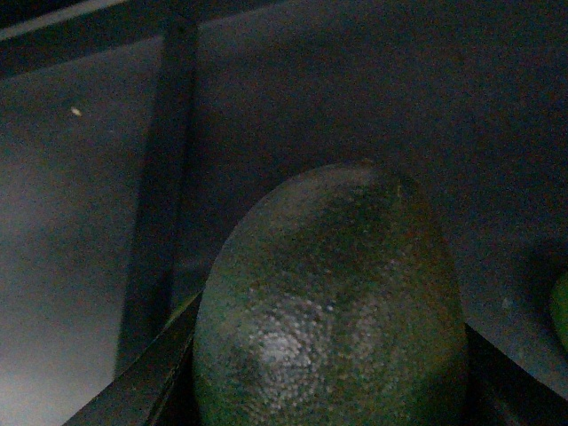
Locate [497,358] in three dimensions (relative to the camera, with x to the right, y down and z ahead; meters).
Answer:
(0.041, 0.027, 0.068)

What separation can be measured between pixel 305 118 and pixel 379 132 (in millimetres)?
95

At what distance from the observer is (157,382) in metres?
0.061

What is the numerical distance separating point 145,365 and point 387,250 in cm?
4.8

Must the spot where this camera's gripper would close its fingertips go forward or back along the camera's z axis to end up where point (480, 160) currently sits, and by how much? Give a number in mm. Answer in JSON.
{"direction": "forward", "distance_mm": 265}

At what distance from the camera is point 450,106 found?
0.394 meters

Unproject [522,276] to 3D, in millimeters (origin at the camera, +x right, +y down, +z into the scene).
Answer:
(214, 53, 315)

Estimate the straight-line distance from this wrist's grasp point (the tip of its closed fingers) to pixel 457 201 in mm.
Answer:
310

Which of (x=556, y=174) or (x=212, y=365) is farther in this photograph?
(x=556, y=174)

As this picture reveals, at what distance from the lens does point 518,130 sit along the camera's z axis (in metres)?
0.364

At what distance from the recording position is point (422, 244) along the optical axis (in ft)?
0.212

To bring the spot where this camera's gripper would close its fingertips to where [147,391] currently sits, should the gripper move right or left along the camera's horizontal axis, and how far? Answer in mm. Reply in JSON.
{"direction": "left", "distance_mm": 31}

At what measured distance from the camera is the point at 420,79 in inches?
16.32

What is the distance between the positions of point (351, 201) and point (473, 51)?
0.444 meters

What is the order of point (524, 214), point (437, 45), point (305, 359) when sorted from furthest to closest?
1. point (437, 45)
2. point (524, 214)
3. point (305, 359)

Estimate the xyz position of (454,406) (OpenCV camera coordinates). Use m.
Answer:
(0.032, 0.035, 0.065)

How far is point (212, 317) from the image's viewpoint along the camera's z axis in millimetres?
65

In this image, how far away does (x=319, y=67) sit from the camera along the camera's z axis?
1.513 feet

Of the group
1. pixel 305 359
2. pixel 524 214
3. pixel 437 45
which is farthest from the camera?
pixel 437 45

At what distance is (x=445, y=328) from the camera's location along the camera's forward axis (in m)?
0.062

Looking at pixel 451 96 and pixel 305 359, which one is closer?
pixel 305 359

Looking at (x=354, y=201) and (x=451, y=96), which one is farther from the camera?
(x=451, y=96)

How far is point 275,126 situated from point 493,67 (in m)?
0.259

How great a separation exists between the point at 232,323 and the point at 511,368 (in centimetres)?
5.3

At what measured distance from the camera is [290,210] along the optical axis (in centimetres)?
6.7

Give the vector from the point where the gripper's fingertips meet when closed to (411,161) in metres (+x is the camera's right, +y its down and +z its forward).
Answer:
(0.131, -0.083, 0.285)
